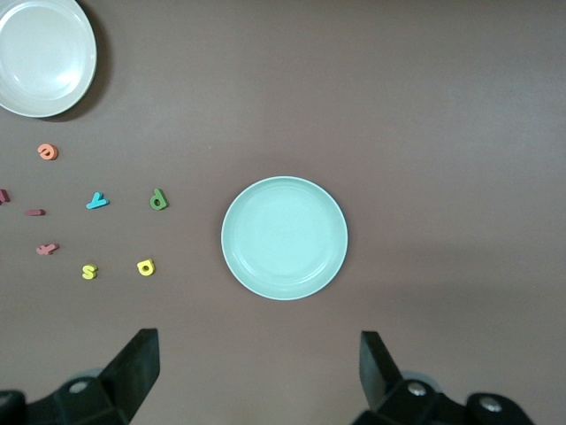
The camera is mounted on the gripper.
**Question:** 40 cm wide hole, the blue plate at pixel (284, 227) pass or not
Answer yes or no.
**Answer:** yes

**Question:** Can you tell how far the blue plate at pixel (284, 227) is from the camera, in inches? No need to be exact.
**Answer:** around 22 in

